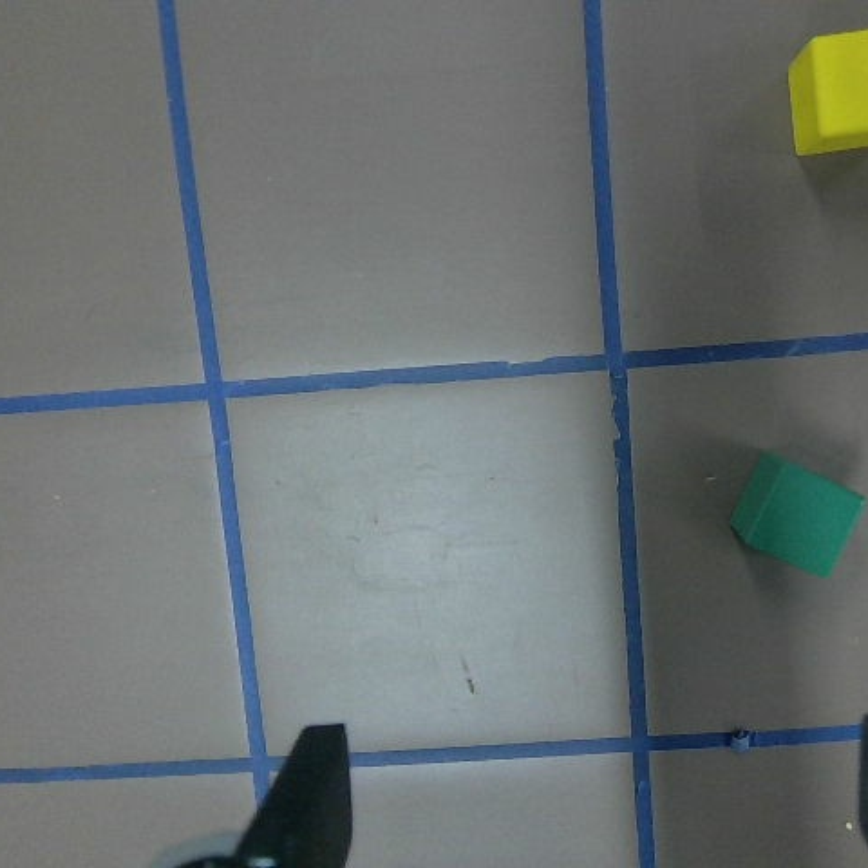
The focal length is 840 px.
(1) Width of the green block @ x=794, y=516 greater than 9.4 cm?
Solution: No.
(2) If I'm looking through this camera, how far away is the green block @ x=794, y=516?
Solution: 450 mm.
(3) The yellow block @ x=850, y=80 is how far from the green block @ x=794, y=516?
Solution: 225 mm.
